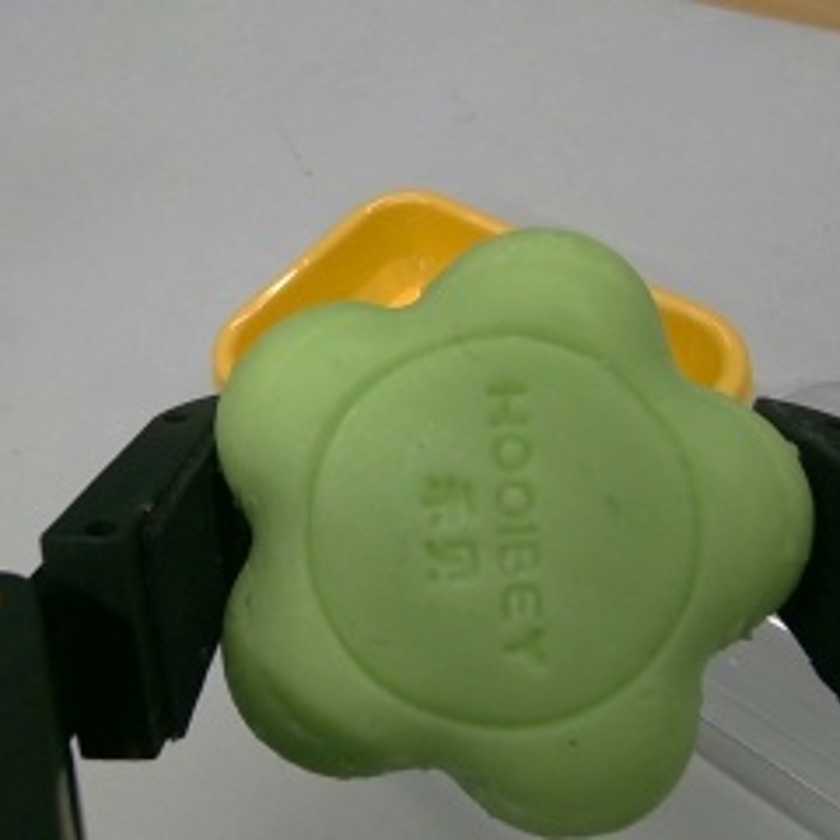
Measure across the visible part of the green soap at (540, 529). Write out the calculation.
Actual span ~ 5.9 cm
Edge pixels: (217, 439), (784, 597)
Span in the image = sqrt((784 - 217)**2 + (597 - 439)**2) = 589 px
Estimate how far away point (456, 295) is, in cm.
7.4
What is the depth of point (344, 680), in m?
0.070
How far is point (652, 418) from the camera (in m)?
0.070
